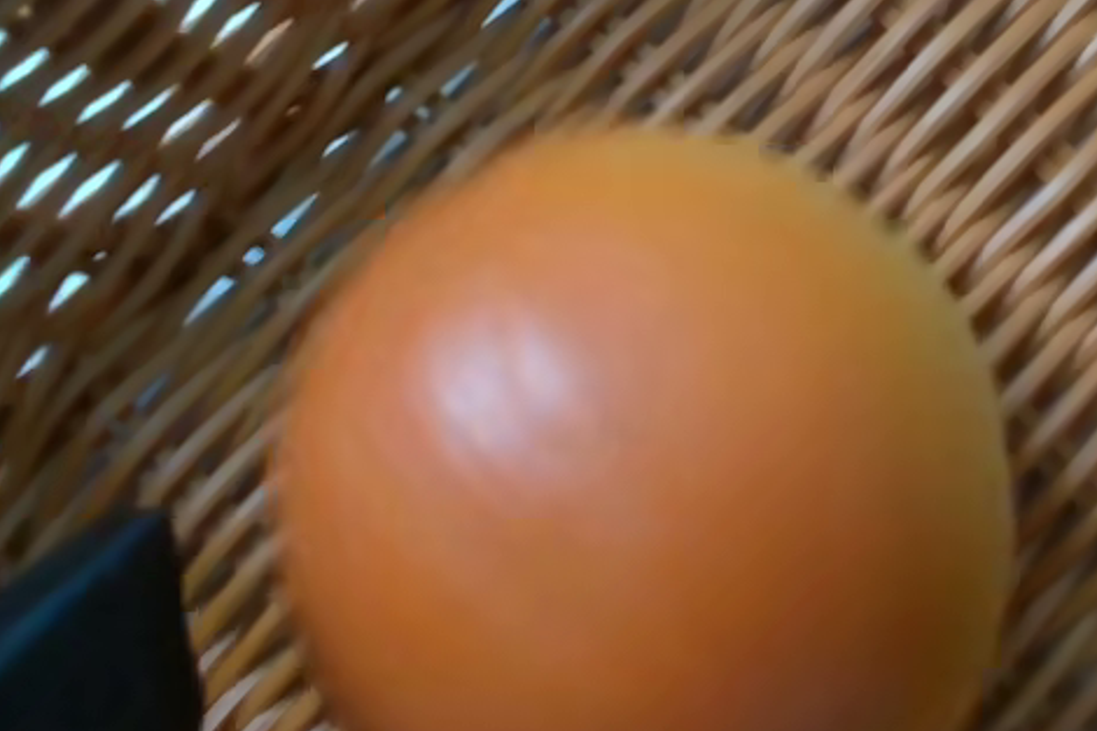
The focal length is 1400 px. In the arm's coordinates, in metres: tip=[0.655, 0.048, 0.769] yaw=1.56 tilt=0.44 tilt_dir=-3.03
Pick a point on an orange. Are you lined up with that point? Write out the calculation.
Orange: at (636, 440)
Going straight down, the gripper lands at: (734, 553)
Offset right in the picture ≈ -0.008 m
Offset up in the picture ≈ 0.010 m
Picture right, in the arm's axes = (cos(yaw), sin(yaw)) = (cos(1.56), sin(1.56)) = (0.011, 1.000)
Picture up, in the arm's axes = (-sin(yaw), cos(yaw)) = (-1.000, 0.011)
Move = offset right × picture right + offset up × picture up = -0.008 × (0.011, 1.000) + 0.010 × (-1.000, 0.011) = (-0.010, -0.008) m
Target = tip + move = (0.655, 0.048) + (-0.010, -0.008) = (0.645, 0.040) m
Distance to move = √((-0.010)² + (-0.008)²) = 0.013 m
Lined up (within 0.02 m)? 0.013 < 0.02, so yes
